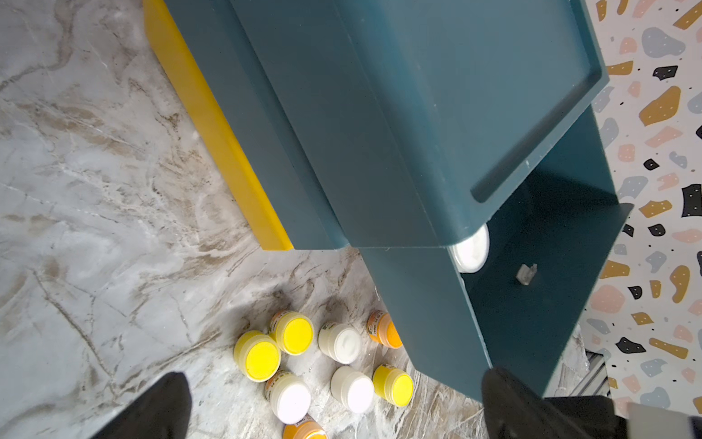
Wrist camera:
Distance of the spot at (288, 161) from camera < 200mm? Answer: yes
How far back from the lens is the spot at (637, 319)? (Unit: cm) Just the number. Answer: 62.9
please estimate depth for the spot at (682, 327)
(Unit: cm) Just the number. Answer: 58.3
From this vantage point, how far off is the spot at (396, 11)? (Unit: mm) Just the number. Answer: 100
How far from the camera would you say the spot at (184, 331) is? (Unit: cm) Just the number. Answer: 25.1
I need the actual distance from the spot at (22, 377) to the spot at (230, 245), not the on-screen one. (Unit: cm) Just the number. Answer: 15.8
